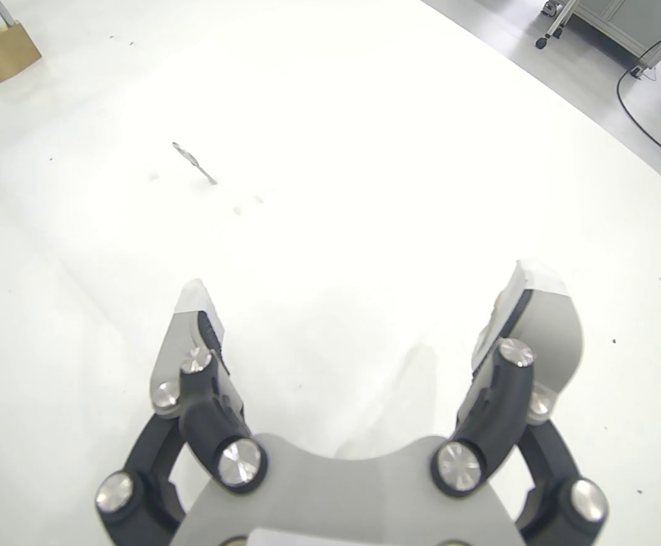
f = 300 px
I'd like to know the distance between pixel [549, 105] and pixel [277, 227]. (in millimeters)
336 mm.

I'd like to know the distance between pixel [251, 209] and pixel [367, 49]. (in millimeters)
234 mm.

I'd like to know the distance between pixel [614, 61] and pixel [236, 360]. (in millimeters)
3200 mm.

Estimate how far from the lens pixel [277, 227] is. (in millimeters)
198 mm.

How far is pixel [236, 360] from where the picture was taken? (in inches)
6.4 in.

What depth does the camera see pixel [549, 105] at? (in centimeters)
30.2 cm.

